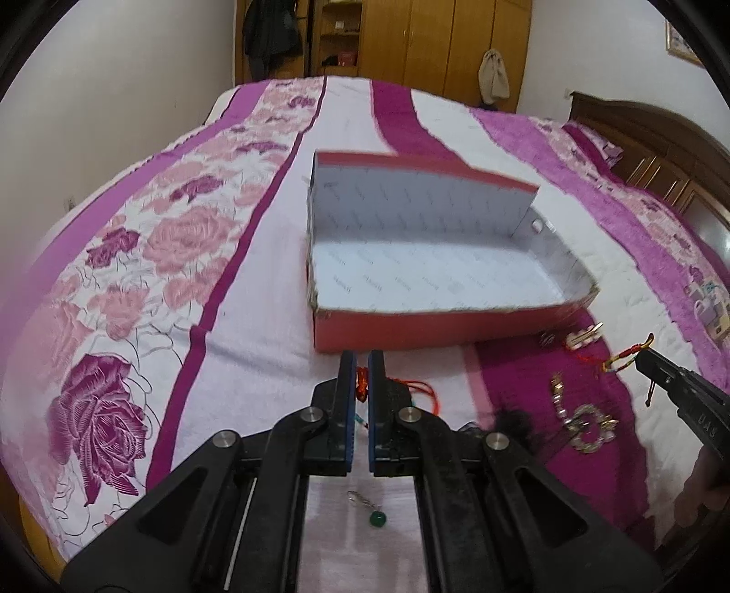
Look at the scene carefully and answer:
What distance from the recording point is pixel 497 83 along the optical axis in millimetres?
1793

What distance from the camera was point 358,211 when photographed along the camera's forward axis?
286 mm

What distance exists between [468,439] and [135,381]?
0.206 m

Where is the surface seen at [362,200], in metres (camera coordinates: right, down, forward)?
(0.003, -0.092, 0.277)

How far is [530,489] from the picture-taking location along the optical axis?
0.048 meters

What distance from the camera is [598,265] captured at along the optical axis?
30.5 centimetres

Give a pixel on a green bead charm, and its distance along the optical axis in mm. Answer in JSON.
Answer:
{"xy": [377, 518], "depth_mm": 113}

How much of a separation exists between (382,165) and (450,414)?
22.0 centimetres

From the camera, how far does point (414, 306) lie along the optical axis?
223mm

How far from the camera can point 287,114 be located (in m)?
0.784

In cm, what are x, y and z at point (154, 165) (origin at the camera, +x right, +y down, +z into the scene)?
(-44.9, -27.4, 44.6)

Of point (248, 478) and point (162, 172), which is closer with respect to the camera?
point (248, 478)

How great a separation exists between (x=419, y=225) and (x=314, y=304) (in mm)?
199

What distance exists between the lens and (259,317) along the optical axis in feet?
0.657

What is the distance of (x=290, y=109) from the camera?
0.811 metres

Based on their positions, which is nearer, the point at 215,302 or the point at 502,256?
the point at 215,302

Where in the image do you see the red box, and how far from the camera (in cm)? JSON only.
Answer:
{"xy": [438, 326], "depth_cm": 17.3}

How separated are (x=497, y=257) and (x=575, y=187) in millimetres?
648

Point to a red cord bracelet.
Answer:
(362, 388)

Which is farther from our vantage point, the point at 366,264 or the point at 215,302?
the point at 366,264
